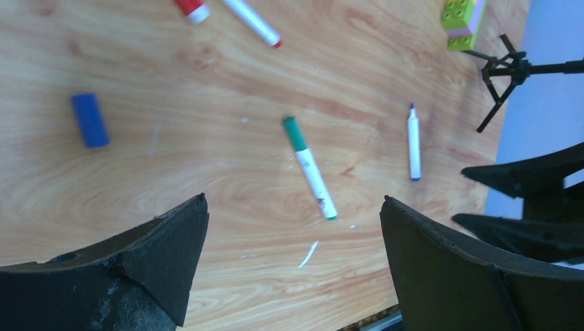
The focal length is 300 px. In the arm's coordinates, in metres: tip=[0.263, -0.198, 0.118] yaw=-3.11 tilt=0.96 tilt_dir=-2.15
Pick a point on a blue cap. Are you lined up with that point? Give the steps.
Blue cap: pixel (86, 107)
Spot straight below the gripper: (208, 173)
Gap right in the picture ~ -0.075 m
Gap up in the picture ~ 0.047 m
Picture right, in the arm's axes = (cos(yaw), sin(yaw)) = (cos(-3.11), sin(-3.11)) = (-1.000, -0.032)
Picture up, in the arm's axes = (-sin(yaw), cos(yaw)) = (0.032, -1.000)
Move = gap right * picture right + gap up * picture up = -0.075 * (-1.000, -0.032) + 0.047 * (0.032, -1.000) = (0.077, -0.045) m
Goal = tip + move = (0.263, -0.198) + (0.077, -0.045) = (0.340, -0.243) m
Distance to move = sqrt(0.077**2 + (-0.045)**2) = 0.089 m
Lined up (within 0.02 m)? 0.089 >= 0.02, so no
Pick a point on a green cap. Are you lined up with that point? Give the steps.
Green cap: pixel (290, 125)
Spot straight below the gripper: (208, 173)
Gap right in the picture ~ 0.074 m
Gap up in the picture ~ 0.037 m
Picture right, in the arm's axes = (cos(yaw), sin(yaw)) = (cos(-3.11), sin(-3.11)) = (-1.000, -0.032)
Picture up, in the arm's axes = (-sin(yaw), cos(yaw)) = (0.032, -1.000)
Move = gap right * picture right + gap up * picture up = 0.074 * (-1.000, -0.032) + 0.037 * (0.032, -1.000) = (-0.073, -0.039) m
Goal = tip + move = (0.263, -0.198) + (-0.073, -0.039) = (0.190, -0.237) m
Distance to move = sqrt((-0.073)**2 + (-0.039)**2) = 0.083 m
Lined up (within 0.02 m)? 0.083 >= 0.02, so no
